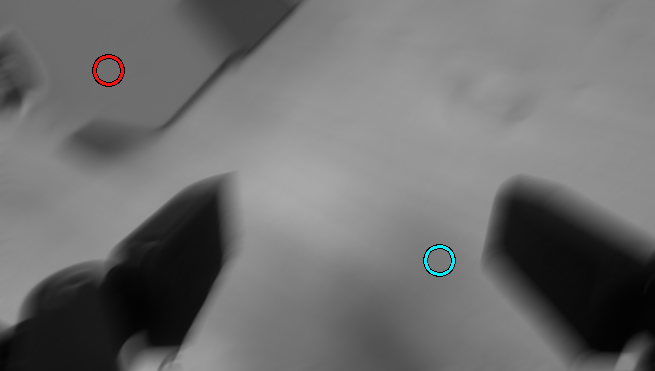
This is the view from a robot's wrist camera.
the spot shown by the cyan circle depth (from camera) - 15 cm
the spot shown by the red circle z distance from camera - 15 cm
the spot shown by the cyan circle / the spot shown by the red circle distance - 17 cm
